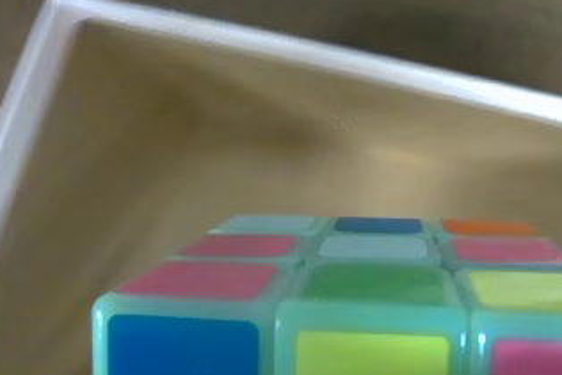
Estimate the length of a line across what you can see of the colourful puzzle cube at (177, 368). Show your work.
Actual span: about 1.8 cm
Edge pixels: (94, 365), (270, 372)
Apparent span = sqrt((270 - 94)^2 + (372 - 365)^2) = 176 px
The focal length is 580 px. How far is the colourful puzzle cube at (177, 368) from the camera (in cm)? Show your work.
Distance from the camera = focal length * actual span / apparent span = 580 * 1.8 / 176 = 5.9 cm
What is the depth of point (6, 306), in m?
0.179
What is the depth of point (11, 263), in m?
0.176
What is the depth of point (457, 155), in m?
0.233
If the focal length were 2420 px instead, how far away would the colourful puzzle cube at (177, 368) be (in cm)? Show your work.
Distance from the camera = focal length * actual span / apparent span = 2420 * 1.8 / 176 = 24.8 cm
